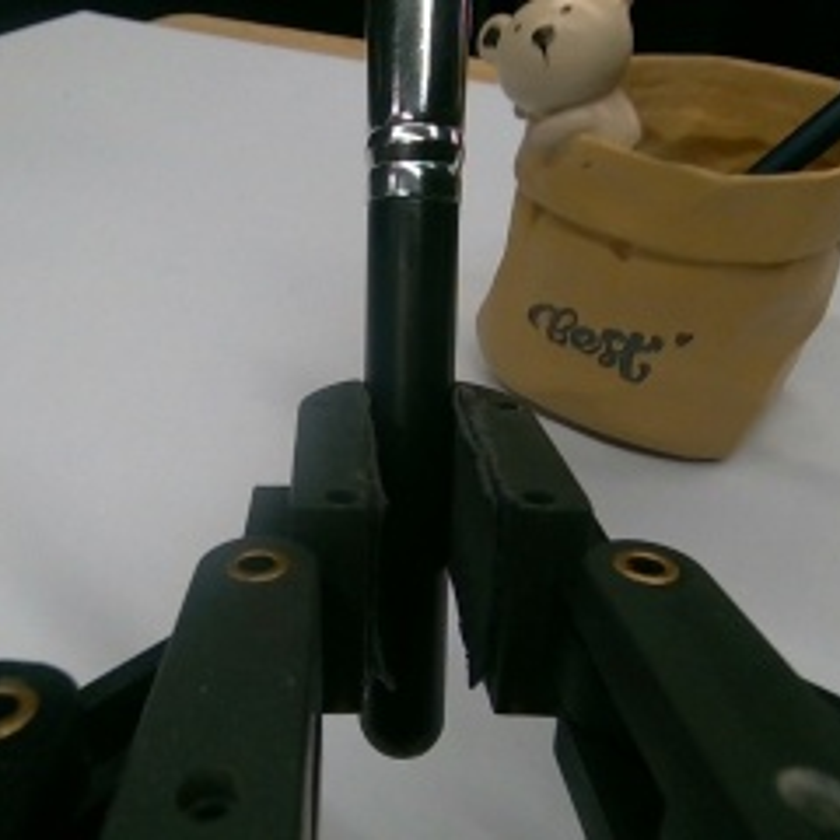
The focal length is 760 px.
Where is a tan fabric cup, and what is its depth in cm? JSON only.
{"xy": [656, 306], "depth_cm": 16.7}
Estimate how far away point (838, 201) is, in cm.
14.7
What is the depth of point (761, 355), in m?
0.17
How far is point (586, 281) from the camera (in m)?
0.17
